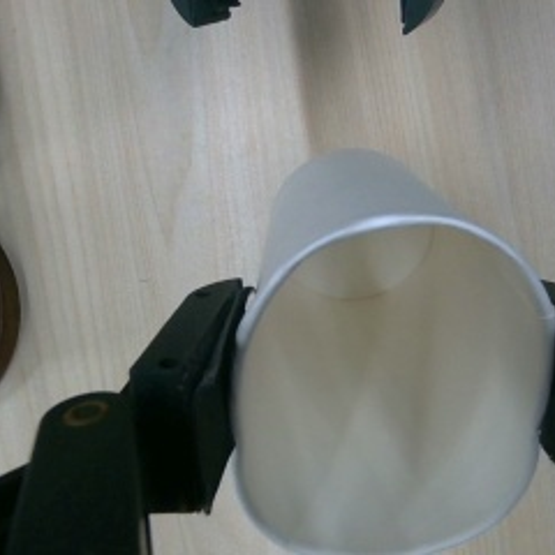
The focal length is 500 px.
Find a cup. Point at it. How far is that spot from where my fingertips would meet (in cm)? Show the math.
Where the fingertips would meet: at (383, 311), depth ~ 11.4 cm
Cup: at (391, 364), depth ~ 13.8 cm
Forward = object depth - fingertip depth = 13.8 - 11.4 = 2.4 cm
Right of the fingertips ~ 0.4 cm
Down from the fingertips ~ 1.6 cm
Distance = sqrt(forward**2 + right**2 + down**2) = sqrt(2.4**2 + 0.4**2 + 1.6**2) = 2.9 cm
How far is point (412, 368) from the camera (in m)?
0.130
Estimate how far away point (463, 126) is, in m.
0.207
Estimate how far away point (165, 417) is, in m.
0.067
